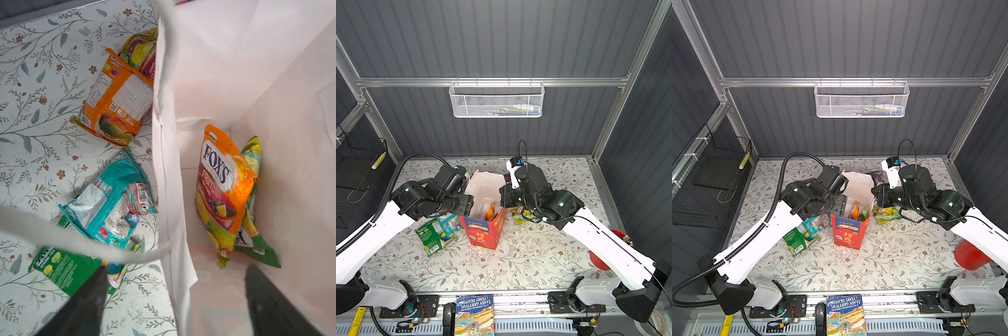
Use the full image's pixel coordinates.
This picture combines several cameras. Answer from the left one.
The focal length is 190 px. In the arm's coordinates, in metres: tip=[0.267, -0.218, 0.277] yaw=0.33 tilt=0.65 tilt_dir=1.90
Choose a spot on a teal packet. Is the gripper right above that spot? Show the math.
Teal packet: at (107, 200)
Going straight down, the gripper lands at: (174, 225)
Error right in the image: about -0.109 m
Error up in the image: about 0.043 m
Image right, in the arm's axes = (cos(yaw), sin(yaw)) = (cos(0.33), sin(0.33)) = (0.946, 0.324)
Image up, in the arm's axes = (-sin(yaw), cos(yaw)) = (-0.324, 0.946)
Move = error right * image right + error up * image up = -0.109 * (0.946, 0.324) + 0.043 * (-0.324, 0.946) = (-0.117, 0.005) m
Target = tip + move = (0.267, -0.218) + (-0.117, 0.005) = (0.150, -0.213) m
Length of the move = sqrt((-0.117)^2 + 0.005^2) = 0.117 m
Lined up (within 0.02 m)? 0.117 >= 0.02, so no
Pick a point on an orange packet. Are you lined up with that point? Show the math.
Orange packet: at (221, 189)
Going straight down, the gripper lands at: (174, 225)
Error right in the image: about 0.056 m
Error up in the image: about 0.052 m
Image right, in the arm's axes = (cos(yaw), sin(yaw)) = (cos(0.33), sin(0.33)) = (0.946, 0.324)
Image up, in the arm's axes = (-sin(yaw), cos(yaw)) = (-0.324, 0.946)
Move = error right * image right + error up * image up = 0.056 * (0.946, 0.324) + 0.052 * (-0.324, 0.946) = (0.036, 0.067) m
Target = tip + move = (0.267, -0.218) + (0.036, 0.067) = (0.303, -0.151) m
Length of the move = sqrt(0.036^2 + 0.067^2) = 0.076 m
Lined up (within 0.02 m)? 0.076 >= 0.02, so no
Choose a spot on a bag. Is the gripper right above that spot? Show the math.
Bag: at (314, 145)
Going straight down, the gripper lands at: (174, 225)
Error right in the image: about 0.121 m
Error up in the image: about 0.080 m
Image right, in the arm's axes = (cos(yaw), sin(yaw)) = (cos(0.33), sin(0.33)) = (0.946, 0.324)
Image up, in the arm's axes = (-sin(yaw), cos(yaw)) = (-0.324, 0.946)
Move = error right * image right + error up * image up = 0.121 * (0.946, 0.324) + 0.080 * (-0.324, 0.946) = (0.089, 0.115) m
Target = tip + move = (0.267, -0.218) + (0.089, 0.115) = (0.356, -0.103) m
Length of the move = sqrt(0.089^2 + 0.115^2) = 0.145 m
Lined up (within 0.02 m)? 0.145 >= 0.02, so no
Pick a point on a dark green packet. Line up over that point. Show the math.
Dark green packet: at (64, 267)
Going straight down, the gripper lands at: (174, 225)
Error right in the image: about -0.183 m
Error up in the image: about -0.060 m
Image right, in the arm's axes = (cos(yaw), sin(yaw)) = (cos(0.33), sin(0.33)) = (0.946, 0.324)
Image up, in the arm's axes = (-sin(yaw), cos(yaw)) = (-0.324, 0.946)
Move = error right * image right + error up * image up = -0.183 * (0.946, 0.324) + (-0.060) * (-0.324, 0.946) = (-0.154, -0.116) m
Target = tip + move = (0.267, -0.218) + (-0.154, -0.116) = (0.113, -0.334) m
Length of the move = sqrt((-0.154)^2 + (-0.116)^2) = 0.193 m
Lined up before moving (within 0.02 m)? 0.193 >= 0.02, so no
